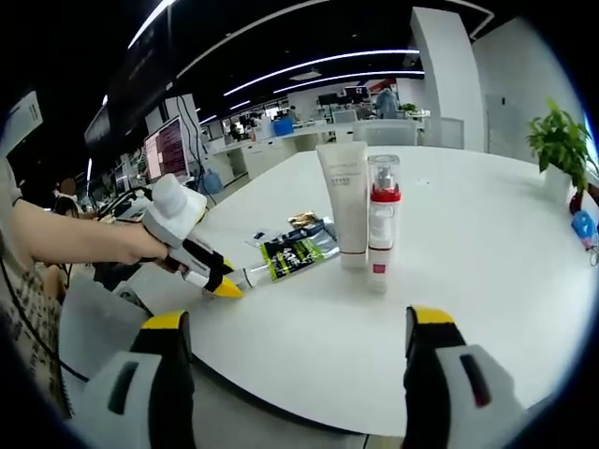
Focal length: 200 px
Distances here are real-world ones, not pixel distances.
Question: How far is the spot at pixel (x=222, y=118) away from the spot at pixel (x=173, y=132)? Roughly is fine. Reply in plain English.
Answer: The segment joining the spot at pixel (x=222, y=118) and the spot at pixel (x=173, y=132) has a length of 218 inches.

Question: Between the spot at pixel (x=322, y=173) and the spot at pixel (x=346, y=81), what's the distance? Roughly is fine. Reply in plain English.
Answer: A string stretched from the spot at pixel (x=322, y=173) to the spot at pixel (x=346, y=81) would measure 220 inches.

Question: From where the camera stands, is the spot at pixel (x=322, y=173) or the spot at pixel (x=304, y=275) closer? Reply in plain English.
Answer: Looking at the spot at pixel (x=322, y=173) and the spot at pixel (x=304, y=275), what sits nearer the lens is the spot at pixel (x=304, y=275).

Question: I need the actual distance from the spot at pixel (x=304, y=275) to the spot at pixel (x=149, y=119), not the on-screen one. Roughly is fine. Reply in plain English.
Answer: Measured point to point, the spot at pixel (x=304, y=275) and the spot at pixel (x=149, y=119) are 212 inches apart.

